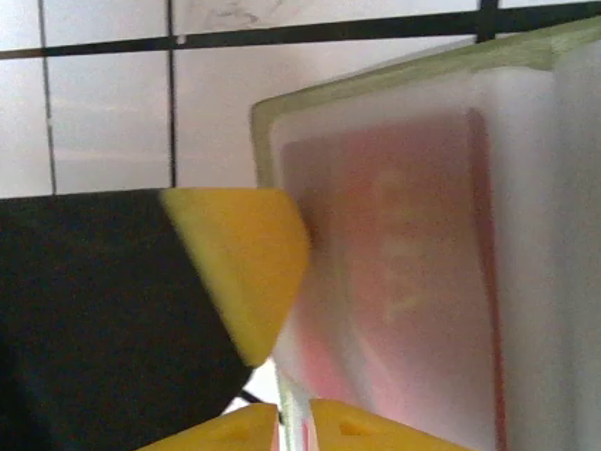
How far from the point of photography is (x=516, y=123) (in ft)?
0.31

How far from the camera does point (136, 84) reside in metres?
0.18

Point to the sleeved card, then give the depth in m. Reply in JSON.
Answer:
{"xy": [409, 277], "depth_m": 0.115}

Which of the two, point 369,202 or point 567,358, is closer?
point 567,358

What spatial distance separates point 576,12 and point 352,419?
7.0cm

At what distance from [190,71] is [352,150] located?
64mm

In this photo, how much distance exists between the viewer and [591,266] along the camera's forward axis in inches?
3.53

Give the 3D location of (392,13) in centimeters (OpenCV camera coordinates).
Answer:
(1.8, -4.1, 10.9)

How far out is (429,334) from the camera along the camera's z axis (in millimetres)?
114

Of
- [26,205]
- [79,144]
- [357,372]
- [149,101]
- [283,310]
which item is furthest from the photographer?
[79,144]

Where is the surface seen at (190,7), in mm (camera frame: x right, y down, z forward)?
(-31, -61, 154)

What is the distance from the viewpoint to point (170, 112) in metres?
0.17

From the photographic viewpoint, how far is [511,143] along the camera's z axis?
0.10 metres

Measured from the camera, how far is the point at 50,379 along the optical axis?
8.0cm

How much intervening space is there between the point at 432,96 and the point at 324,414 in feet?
0.20

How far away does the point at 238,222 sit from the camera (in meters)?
0.10

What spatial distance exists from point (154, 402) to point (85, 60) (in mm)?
159

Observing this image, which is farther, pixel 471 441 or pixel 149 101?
pixel 149 101
